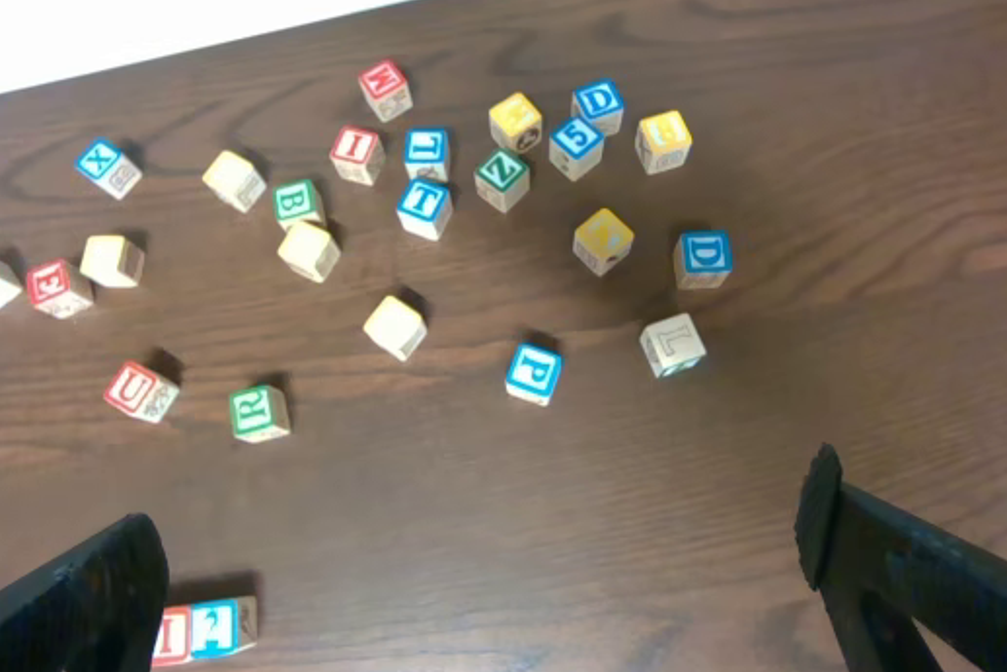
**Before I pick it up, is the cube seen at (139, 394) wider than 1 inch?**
yes

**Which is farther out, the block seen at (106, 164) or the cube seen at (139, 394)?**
block

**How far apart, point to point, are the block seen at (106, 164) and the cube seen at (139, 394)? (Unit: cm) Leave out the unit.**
19.9

